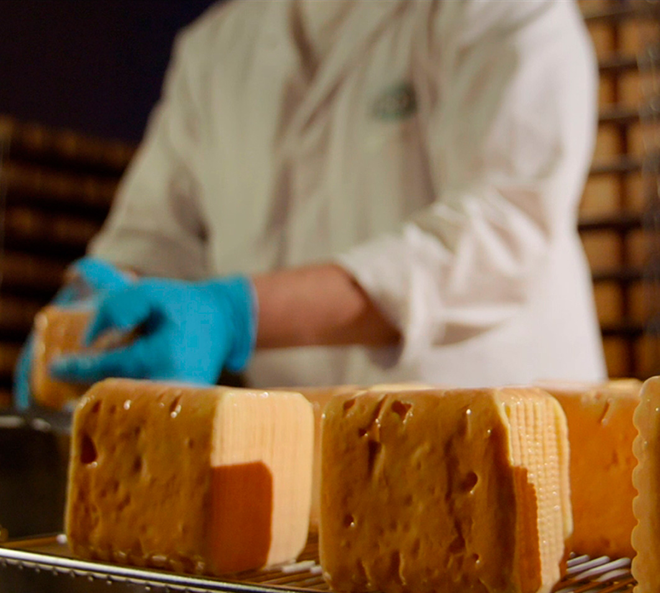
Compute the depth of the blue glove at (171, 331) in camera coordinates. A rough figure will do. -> 133 centimetres.
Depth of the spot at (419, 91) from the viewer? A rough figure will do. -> About 163 centimetres from the camera.
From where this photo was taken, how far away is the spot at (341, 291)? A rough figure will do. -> 149 centimetres.
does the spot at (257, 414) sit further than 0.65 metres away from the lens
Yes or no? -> yes
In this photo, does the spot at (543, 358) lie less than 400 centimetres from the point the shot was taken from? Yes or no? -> yes
